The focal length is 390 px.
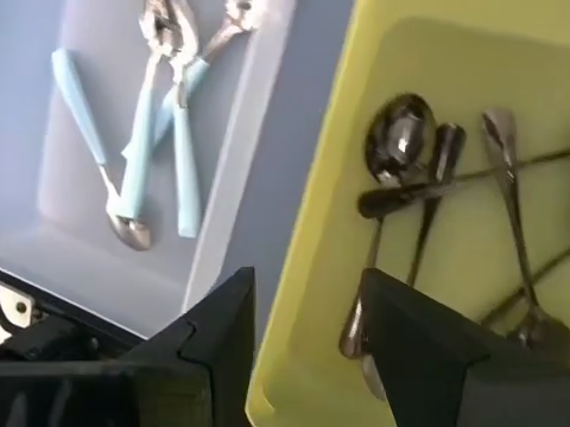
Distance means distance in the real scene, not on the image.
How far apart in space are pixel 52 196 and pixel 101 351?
0.428 ft

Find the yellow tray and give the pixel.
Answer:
(308,239)

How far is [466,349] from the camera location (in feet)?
0.206

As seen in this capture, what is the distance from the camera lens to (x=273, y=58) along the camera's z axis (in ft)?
0.798

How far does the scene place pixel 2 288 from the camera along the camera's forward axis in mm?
296

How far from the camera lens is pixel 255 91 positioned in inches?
9.85

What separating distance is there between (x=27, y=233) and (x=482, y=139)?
0.341 m

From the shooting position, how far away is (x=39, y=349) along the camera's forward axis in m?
0.257

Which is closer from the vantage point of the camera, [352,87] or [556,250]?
[352,87]

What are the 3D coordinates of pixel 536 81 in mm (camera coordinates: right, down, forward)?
(136, -72, 210)

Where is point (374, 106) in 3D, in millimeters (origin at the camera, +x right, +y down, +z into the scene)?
(53, -64, 232)

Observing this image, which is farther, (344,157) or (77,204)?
(77,204)

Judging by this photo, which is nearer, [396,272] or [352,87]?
[352,87]

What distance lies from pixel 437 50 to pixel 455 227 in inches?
4.06

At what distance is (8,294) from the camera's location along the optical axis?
0.974 ft

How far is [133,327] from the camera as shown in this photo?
0.239 metres

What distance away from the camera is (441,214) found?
23.5 cm

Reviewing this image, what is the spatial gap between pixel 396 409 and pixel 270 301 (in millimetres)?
198
